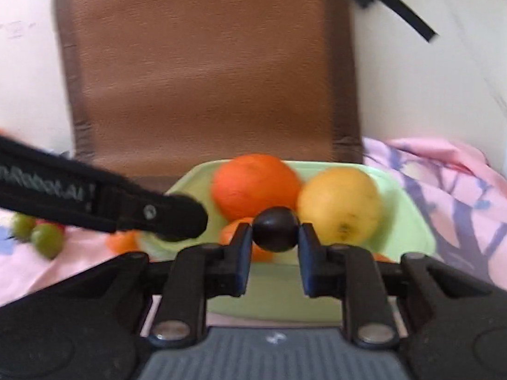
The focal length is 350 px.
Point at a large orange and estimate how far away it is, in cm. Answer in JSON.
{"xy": [253, 183], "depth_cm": 26.2}
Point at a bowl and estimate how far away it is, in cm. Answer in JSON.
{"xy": [274, 297], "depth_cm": 17.1}
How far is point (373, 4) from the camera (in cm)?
38.4
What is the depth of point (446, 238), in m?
0.268
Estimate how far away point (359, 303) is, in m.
0.068
